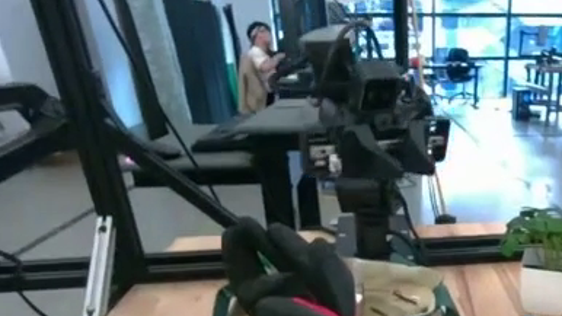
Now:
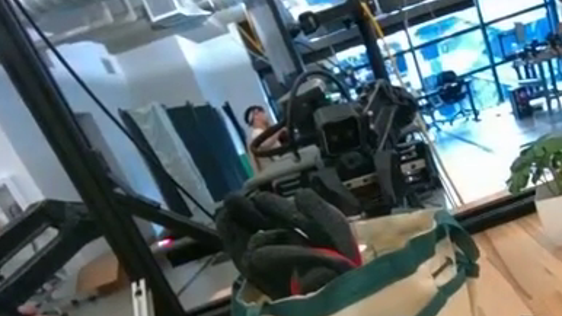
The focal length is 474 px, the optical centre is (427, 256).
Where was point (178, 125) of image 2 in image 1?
[170, 14]
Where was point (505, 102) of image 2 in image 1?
[507, 98]
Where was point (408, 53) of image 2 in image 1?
[428, 16]
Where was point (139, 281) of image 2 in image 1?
[105, 217]
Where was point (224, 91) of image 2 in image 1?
out of view
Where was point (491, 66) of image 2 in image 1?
[504, 58]
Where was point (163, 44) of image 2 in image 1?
out of view
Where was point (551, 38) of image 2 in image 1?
out of view
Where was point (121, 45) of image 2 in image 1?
out of view
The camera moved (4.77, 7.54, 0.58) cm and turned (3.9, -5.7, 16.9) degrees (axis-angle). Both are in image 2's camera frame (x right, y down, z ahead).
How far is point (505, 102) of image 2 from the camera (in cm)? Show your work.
Same point in image 1: (507, 98)
Lens distortion: small
Corrected for the turn = (507, 98) rotated by (-3.9, 5.7, -16.9) degrees = (509, 107)
Disparity in y = 107 - 102 = 5 px, too small to triangulate
Depth ~ 489.9 cm
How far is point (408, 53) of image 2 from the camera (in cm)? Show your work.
Same point in image 1: (428, 16)
Lens distortion: small
Corrected for the turn = (428, 16) rotated by (-3.9, 5.7, -16.9) degrees = (411, 58)
Disparity in y = 58 - 53 = 5 px, too small to triangulate
Depth ~ 465.2 cm
